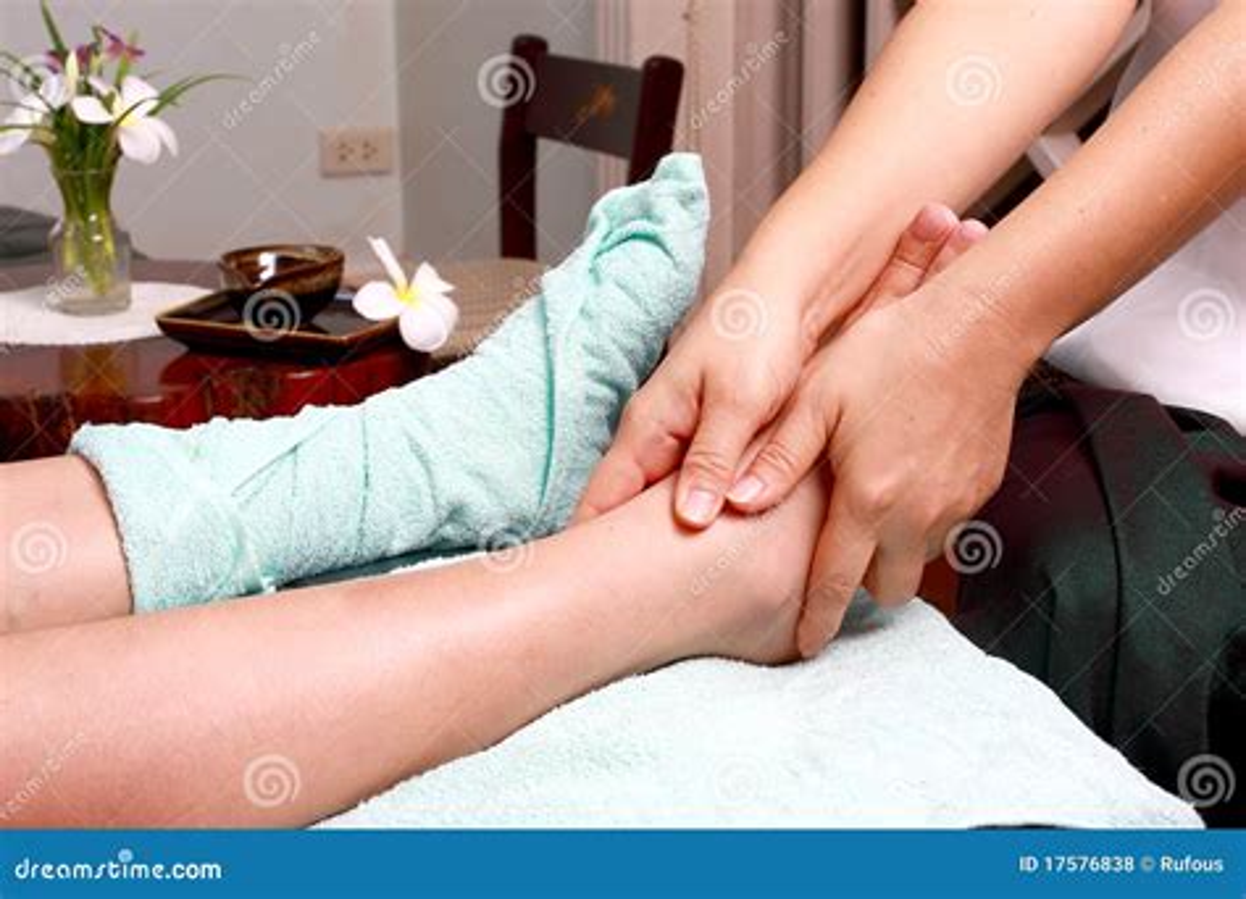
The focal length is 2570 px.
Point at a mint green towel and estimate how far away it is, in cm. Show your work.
Position in the image: (419, 429)
Edges: (130, 576), (697, 277)
Size in pixels = √((697 - 130)² + (576 - 277)²) = 641 px
True size ≈ 39.0 cm
Depth = focal length × true size / size in pixels = 2570 × 39.0 / 641 = 156.4 cm
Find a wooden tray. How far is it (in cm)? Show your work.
Position in the image: (279, 337)
Edges: (156, 322), (395, 337)
Size in pixels = √((395 - 156)² + (337 - 322)²) = 239 px
True size ≈ 18.7 cm
Depth = focal length × true size / size in pixels = 2570 × 18.7 / 239 = 201.1 cm
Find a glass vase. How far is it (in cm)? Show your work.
Position in the image: (88, 248)
Edges: (85, 172), (90, 314)
Size in pixels = √((90 - 85)² + (314 - 172)²) = 142 px
True size ≈ 12.1 cm
Depth = focal length × true size / size in pixels = 2570 × 12.1 / 142 = 219.0 cm
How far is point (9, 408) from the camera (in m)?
1.932
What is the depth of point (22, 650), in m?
1.343
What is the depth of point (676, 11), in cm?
320.5
